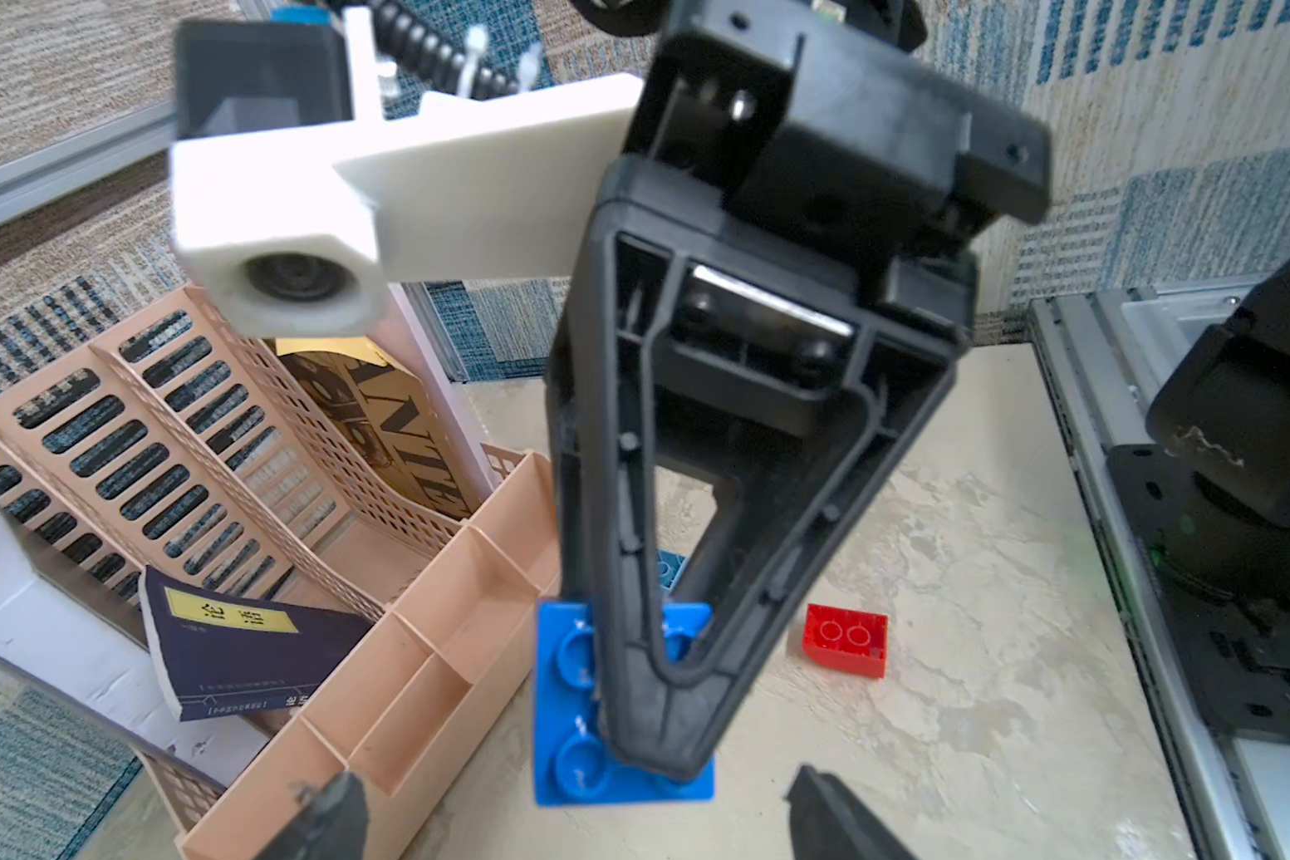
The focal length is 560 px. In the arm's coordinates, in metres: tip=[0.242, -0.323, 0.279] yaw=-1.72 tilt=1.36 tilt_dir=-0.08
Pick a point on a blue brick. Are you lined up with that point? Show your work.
Blue brick: pixel (566, 691)
Spot straight below the gripper: (590, 799)
Error right in the image ≈ 0.000 m
Error up in the image ≈ 0.012 m
Image right, in the arm's axes = (cos(yaw), sin(yaw)) = (cos(-1.72), sin(-1.72)) = (-0.149, -0.989)
Image up, in the arm's axes = (-sin(yaw), cos(yaw)) = (0.989, -0.149)
Move = error right * image right + error up * image up = 0.000 * (-0.149, -0.989) + 0.012 * (0.989, -0.149) = (0.012, -0.002) m
Goal = tip + move = (0.242, -0.323) + (0.012, -0.002) = (0.254, -0.325) m
Length of the move = sqrt(0.012^2 + (-0.002)^2) = 0.012 m
Lined up (within 0.02 m)? 0.012 < 0.02, so yes
